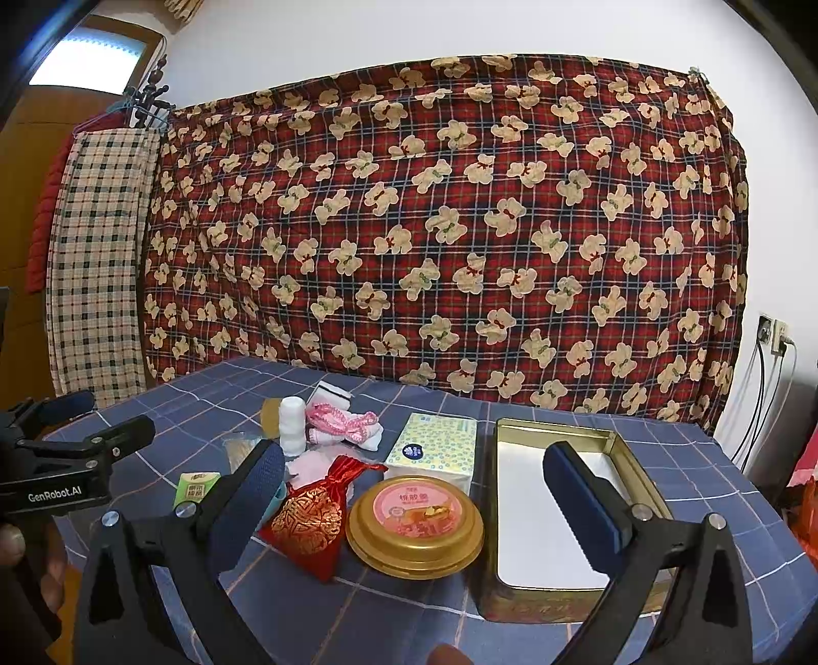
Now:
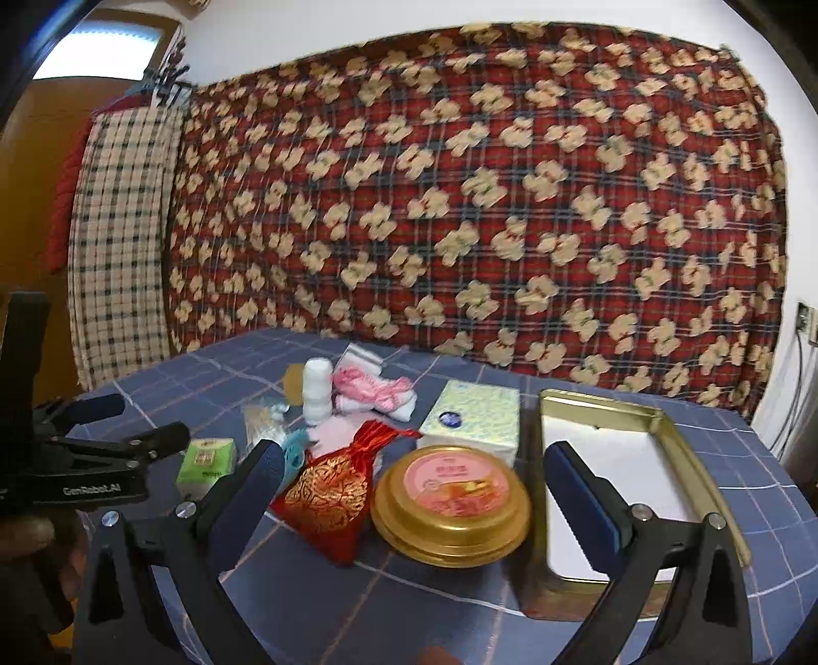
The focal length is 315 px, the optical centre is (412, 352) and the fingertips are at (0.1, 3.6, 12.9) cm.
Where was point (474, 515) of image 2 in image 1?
[434, 536]
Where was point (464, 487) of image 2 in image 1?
[425, 512]
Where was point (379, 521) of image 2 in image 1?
[353, 543]
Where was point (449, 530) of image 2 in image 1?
[413, 549]
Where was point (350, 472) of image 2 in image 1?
[326, 502]
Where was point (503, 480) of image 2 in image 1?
[458, 505]
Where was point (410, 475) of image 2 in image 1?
[378, 504]
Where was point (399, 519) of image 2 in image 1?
[371, 542]
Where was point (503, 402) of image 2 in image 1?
[461, 434]
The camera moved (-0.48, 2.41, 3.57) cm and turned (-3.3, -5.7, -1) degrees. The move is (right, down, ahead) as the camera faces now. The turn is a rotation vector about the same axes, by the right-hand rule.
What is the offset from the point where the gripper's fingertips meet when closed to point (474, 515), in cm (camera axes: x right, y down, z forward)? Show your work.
Same point in image 1: (434, 536)
Lens distortion: too large to triangulate
Depth: about 17.8 cm
Right of the camera: about 3.9 cm
Down from the camera: about 10.3 cm
Offset = (right, down, depth) - fingertips = (3.9, 10.3, 17.8) - (0.1, 3.6, 12.9) = (3.8, 6.7, 4.9) cm
Between the fingers? no
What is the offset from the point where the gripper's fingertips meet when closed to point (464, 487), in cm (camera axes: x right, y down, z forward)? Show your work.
Same point in image 1: (425, 512)
Lens distortion: too large to triangulate
Depth: about 20.6 cm
Right of the camera: about 3.7 cm
Down from the camera: about 9.5 cm
Offset = (right, down, depth) - fingertips = (3.7, 9.5, 20.6) - (0.1, 3.6, 12.9) = (3.6, 5.9, 7.7) cm
Between the fingers? no
